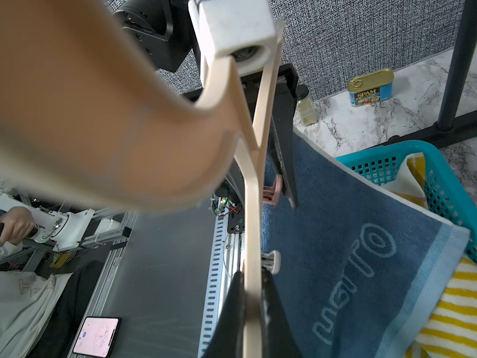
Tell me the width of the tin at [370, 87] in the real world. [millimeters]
The span of the tin at [370, 87] from edge to edge is 67 millimeters.
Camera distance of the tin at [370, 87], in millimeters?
From the lens, the tin at [370, 87] is about 507 millimeters away.
